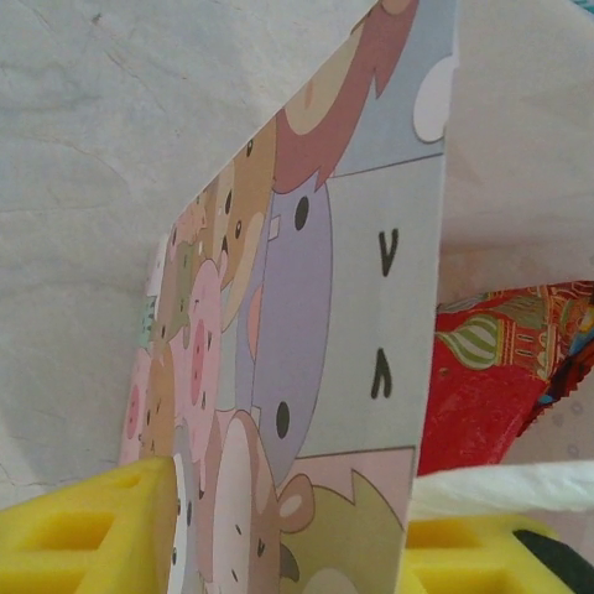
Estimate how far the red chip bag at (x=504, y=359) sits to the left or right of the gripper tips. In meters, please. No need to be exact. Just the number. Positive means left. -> -0.08
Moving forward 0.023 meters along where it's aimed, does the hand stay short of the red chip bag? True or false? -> True.
